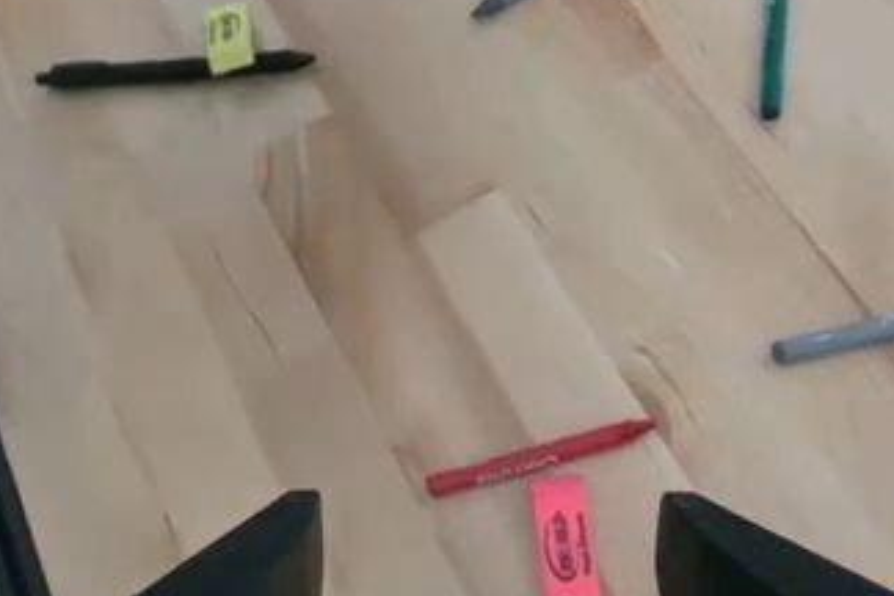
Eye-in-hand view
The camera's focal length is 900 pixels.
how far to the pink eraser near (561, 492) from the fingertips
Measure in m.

Roughly 0.226 m

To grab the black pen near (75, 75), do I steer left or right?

Left

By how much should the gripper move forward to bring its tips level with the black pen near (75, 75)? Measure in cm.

Roughly 37.3 cm

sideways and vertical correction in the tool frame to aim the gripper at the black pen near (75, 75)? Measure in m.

Left 0.181 m and up 0.039 m

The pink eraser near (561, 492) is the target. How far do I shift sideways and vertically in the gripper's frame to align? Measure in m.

Right 0.043 m and down 0.101 m

